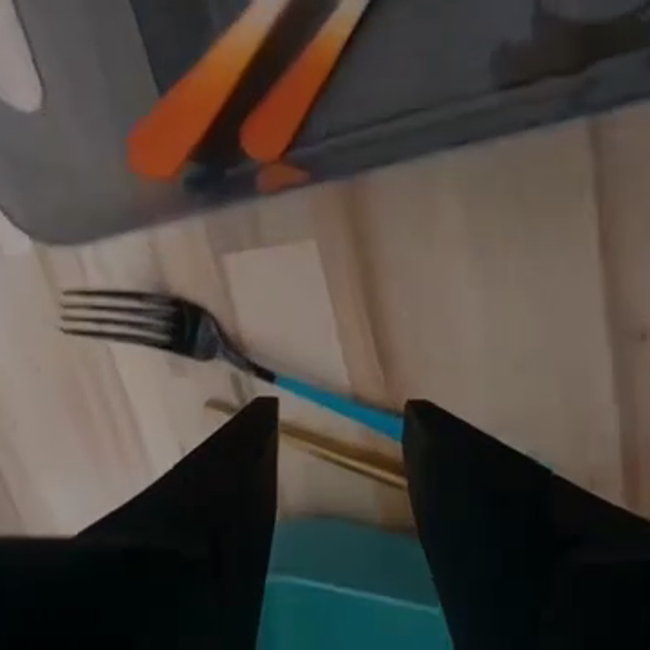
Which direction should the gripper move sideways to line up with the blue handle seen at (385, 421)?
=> right
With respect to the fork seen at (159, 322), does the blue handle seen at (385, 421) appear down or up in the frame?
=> down
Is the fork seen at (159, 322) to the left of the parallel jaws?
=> yes
